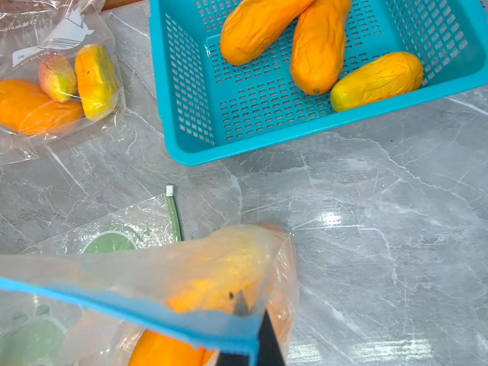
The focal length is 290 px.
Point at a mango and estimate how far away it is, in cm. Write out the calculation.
Pixel: (57, 75)
Endpoints: (43, 57), (70, 97)
Span in the image = sqrt((70 - 43)^2 + (97 - 57)^2) = 48 px
Physical span ≈ 7.5 cm
Distance = focal length * physical span / span in the image = 290 * 7.5 / 48 = 45.3 cm
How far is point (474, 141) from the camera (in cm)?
35.9
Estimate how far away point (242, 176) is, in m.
0.403
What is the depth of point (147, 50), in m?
0.496
